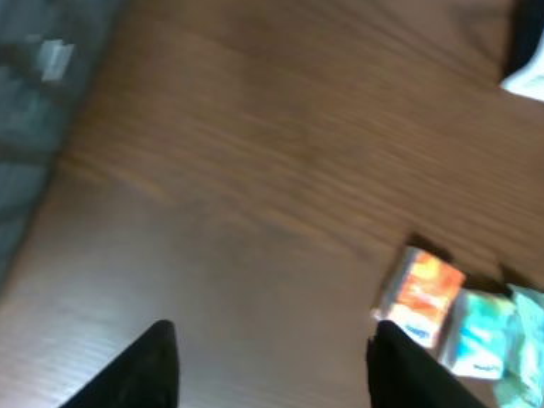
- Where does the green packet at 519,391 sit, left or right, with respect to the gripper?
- Right.
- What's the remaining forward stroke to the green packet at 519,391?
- 8.0 inches.
